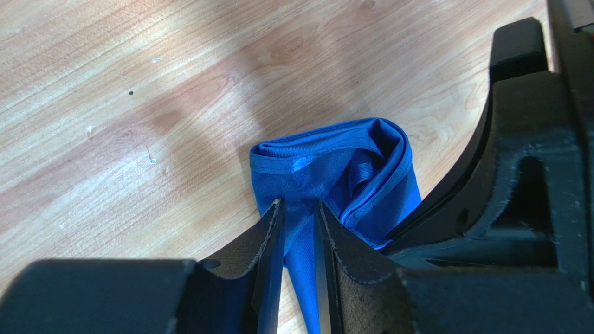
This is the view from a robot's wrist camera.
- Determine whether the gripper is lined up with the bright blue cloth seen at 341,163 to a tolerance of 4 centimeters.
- yes
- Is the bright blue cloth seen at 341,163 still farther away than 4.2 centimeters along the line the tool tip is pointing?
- no
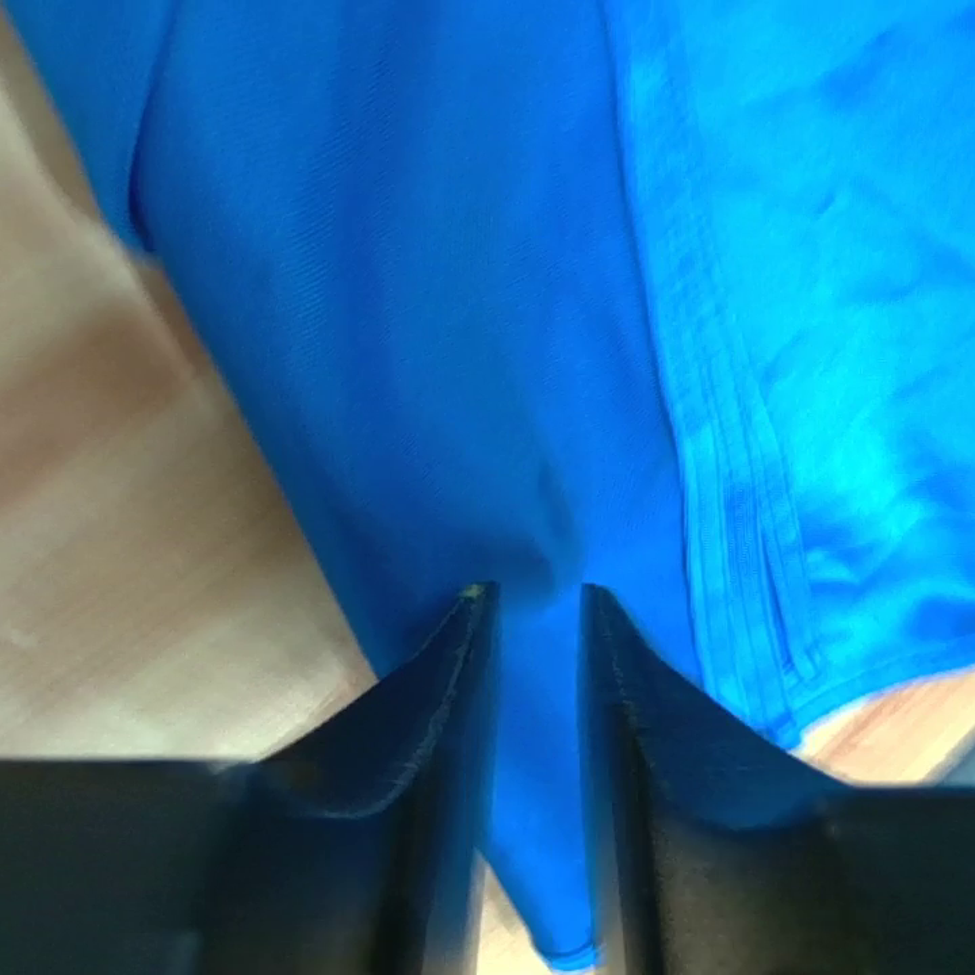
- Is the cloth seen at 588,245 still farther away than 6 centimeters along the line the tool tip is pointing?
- no
